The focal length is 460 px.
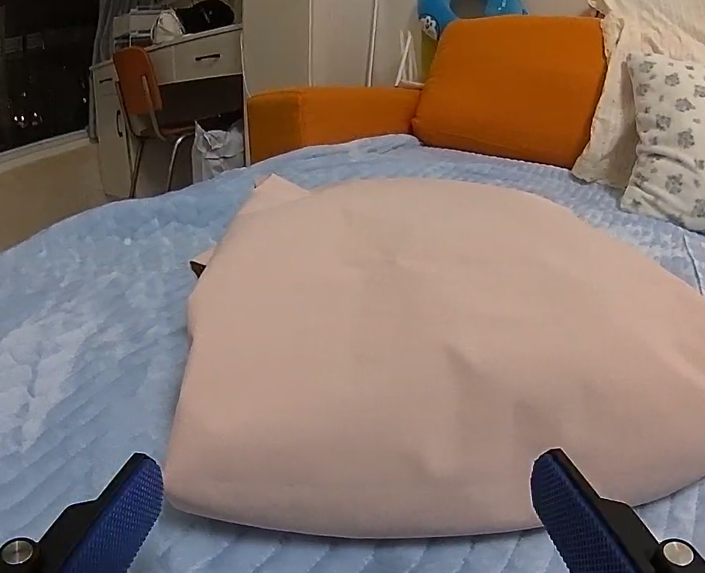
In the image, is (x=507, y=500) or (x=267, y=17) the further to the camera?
(x=267, y=17)

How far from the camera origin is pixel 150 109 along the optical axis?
172.0cm

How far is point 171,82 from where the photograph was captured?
161.5 cm

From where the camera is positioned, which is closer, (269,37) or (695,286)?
(695,286)

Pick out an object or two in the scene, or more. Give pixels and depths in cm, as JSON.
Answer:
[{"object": "orange sofa", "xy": [489, 104], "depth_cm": 101.2}, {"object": "light blue quilted blanket", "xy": [55, 351], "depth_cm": 29.9}, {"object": "pale pink garment", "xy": [436, 359], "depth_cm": 19.4}]

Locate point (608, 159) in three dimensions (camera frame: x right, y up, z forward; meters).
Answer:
(0.543, 0.281, 0.848)

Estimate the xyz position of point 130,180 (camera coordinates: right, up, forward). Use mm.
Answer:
(-1104, 549, 2079)

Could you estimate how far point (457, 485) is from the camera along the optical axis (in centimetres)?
17.4

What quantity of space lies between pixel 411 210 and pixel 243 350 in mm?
145

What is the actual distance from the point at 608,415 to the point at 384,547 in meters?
0.119

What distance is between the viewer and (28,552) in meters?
0.055

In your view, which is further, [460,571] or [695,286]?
[695,286]

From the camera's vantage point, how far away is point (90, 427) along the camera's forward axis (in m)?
0.235

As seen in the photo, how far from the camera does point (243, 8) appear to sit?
1237mm

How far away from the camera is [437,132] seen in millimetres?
1087

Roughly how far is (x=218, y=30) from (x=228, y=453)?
1637 mm

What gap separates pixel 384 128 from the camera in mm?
1030

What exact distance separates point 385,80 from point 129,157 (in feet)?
4.387
